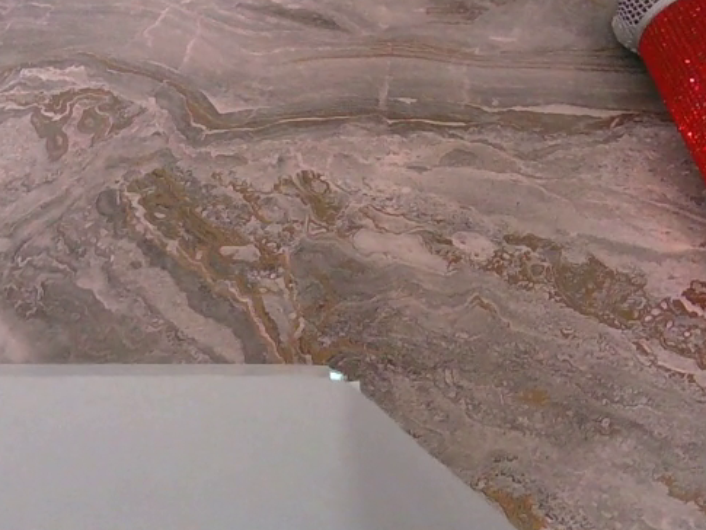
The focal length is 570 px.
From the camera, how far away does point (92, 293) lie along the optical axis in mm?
217

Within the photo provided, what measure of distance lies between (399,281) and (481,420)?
60 millimetres

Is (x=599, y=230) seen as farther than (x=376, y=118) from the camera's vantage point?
No

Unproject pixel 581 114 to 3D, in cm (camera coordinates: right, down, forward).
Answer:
(10.7, -7.0, 27.5)

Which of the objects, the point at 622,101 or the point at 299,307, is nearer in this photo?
the point at 299,307

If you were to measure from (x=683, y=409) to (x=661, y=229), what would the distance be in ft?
0.254

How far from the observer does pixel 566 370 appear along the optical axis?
0.203 meters

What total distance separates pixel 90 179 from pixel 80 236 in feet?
0.103

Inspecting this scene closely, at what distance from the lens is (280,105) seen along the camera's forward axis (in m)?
0.276

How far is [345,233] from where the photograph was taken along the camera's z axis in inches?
9.23

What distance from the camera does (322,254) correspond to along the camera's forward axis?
22.9 centimetres

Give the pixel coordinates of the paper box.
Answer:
(99, 465)

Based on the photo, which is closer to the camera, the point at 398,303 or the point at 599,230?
the point at 398,303

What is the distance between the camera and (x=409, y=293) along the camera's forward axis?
21.9 centimetres

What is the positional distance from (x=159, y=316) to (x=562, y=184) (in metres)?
0.177

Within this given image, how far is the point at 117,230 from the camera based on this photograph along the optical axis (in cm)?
23.3

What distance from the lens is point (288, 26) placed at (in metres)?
0.311

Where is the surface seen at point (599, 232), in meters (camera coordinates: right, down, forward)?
(0.100, -0.013, 0.237)
